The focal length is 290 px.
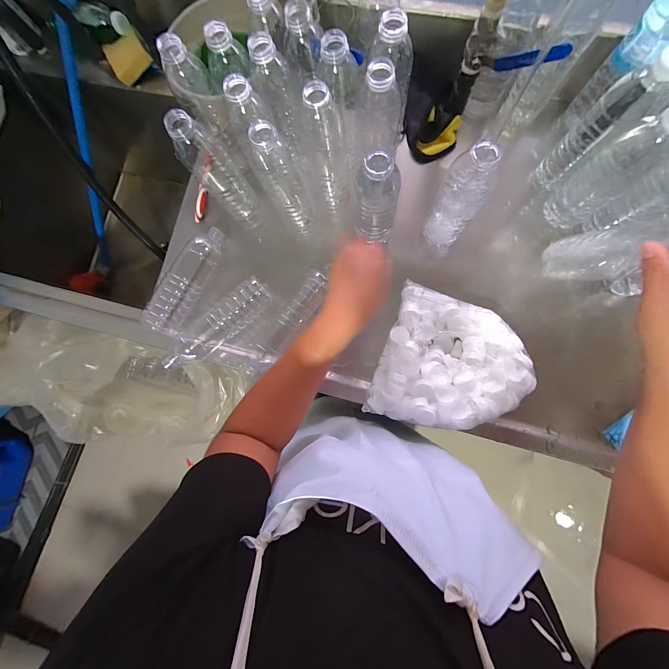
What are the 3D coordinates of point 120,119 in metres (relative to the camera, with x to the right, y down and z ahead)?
(-0.639, -0.642, 0.879)

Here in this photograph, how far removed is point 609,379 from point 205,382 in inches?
32.32

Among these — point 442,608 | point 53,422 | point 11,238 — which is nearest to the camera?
point 442,608

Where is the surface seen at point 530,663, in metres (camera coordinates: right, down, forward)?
(0.115, 0.193, 0.173)

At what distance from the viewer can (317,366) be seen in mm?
343

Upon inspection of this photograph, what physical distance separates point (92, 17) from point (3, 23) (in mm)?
188

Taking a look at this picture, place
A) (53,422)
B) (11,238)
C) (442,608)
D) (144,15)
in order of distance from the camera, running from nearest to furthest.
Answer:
(442,608) → (144,15) → (11,238) → (53,422)

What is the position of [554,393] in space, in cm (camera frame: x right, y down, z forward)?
(39.5, 10.5, 52.9)

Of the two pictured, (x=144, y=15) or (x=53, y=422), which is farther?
(x=53, y=422)

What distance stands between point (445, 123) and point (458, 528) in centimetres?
60.0

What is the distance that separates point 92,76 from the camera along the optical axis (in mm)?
657

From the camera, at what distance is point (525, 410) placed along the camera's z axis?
1.817 feet

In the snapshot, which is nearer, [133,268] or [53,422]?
[53,422]

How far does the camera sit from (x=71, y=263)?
39.51 inches

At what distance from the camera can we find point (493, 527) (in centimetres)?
25.5

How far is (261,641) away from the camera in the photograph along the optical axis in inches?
6.09

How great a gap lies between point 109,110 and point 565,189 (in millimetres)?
1142

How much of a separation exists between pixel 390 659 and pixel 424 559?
2.13 inches

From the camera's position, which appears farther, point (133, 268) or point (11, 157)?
point (133, 268)

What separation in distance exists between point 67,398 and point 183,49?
34.01 inches

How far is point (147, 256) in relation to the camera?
1.028 meters

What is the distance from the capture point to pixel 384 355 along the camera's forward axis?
475mm

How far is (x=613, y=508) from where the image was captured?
316mm
